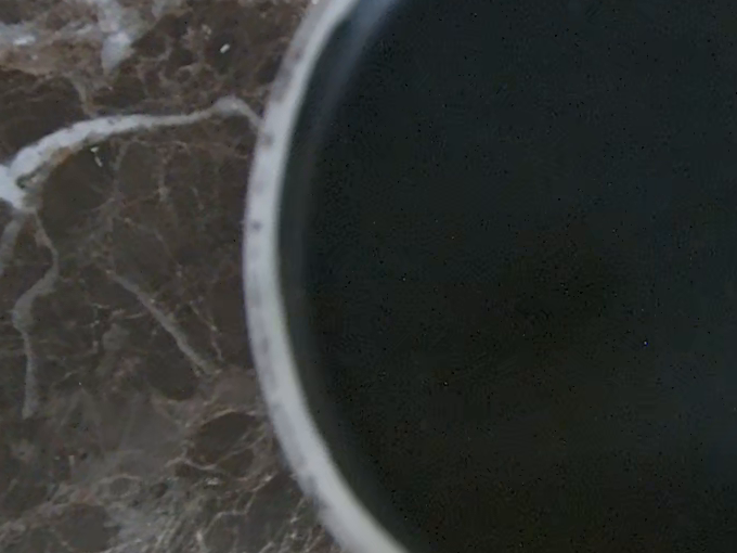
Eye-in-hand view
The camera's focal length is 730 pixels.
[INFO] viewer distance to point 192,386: 7.3 in
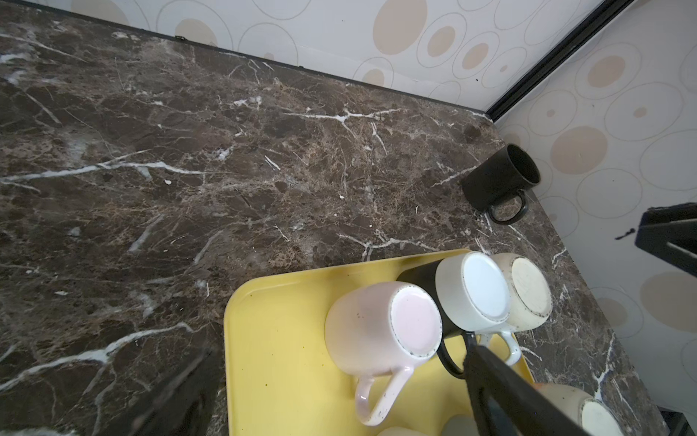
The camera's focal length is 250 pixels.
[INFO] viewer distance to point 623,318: 21.8 in
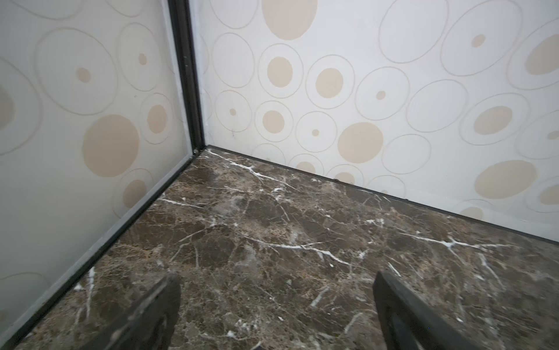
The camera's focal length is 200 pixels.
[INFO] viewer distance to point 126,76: 13.4 in
